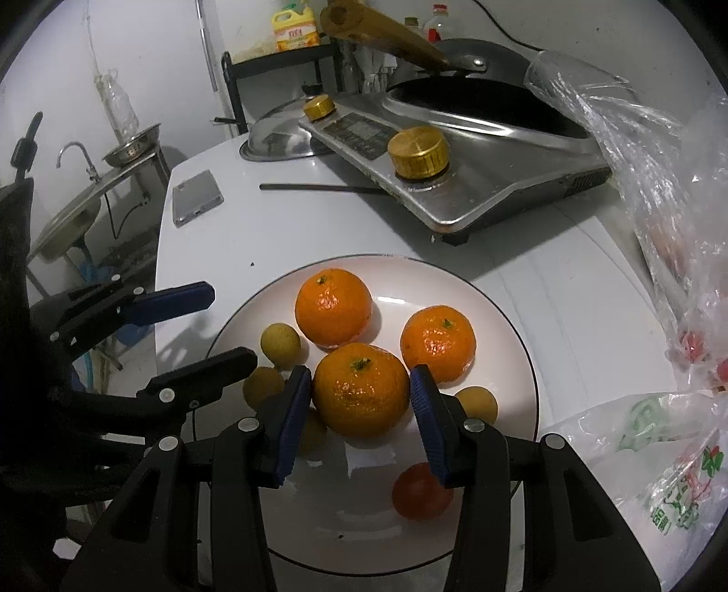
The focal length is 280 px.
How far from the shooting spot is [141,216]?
1150 mm

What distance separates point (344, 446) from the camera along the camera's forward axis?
130 millimetres

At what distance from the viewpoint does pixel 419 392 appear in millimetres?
101

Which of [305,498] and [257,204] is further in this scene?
[257,204]

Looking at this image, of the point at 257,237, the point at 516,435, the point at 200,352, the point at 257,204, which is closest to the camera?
the point at 516,435

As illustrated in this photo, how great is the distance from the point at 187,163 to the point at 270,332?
2.015 ft

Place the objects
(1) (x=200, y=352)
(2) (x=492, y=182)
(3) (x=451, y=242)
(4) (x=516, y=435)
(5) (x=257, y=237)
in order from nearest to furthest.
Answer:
1. (4) (x=516, y=435)
2. (2) (x=492, y=182)
3. (1) (x=200, y=352)
4. (3) (x=451, y=242)
5. (5) (x=257, y=237)

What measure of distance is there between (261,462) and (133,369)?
1373mm

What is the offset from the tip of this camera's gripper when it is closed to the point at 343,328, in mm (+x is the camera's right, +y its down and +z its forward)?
(-10, -21, 17)

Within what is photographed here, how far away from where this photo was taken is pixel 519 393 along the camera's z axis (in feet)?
0.379

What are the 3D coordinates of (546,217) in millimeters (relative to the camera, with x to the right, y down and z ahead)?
(201, -86, 244)

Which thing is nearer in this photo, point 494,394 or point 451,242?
point 494,394

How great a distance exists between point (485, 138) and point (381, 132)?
0.094 metres

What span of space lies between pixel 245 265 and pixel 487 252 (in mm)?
213

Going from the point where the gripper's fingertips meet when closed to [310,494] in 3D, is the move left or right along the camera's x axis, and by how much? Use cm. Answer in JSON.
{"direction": "left", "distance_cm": 2.6}

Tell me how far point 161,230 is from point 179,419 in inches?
13.50

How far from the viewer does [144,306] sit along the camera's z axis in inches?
4.90

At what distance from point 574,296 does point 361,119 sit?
27.0 cm

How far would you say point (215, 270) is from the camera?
24.0 centimetres

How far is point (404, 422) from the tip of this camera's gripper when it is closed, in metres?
0.037

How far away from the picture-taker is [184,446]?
66 mm

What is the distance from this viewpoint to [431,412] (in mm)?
86

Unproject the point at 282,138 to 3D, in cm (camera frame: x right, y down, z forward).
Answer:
(-14.2, -29.2, 43.9)

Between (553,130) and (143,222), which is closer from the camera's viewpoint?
(553,130)

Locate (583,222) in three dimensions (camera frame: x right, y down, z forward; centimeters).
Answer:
(25.6, -8.7, 23.7)

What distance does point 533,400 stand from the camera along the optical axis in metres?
0.108

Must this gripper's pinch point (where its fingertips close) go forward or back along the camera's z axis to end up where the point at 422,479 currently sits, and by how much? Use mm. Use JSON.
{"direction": "back", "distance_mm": 33}
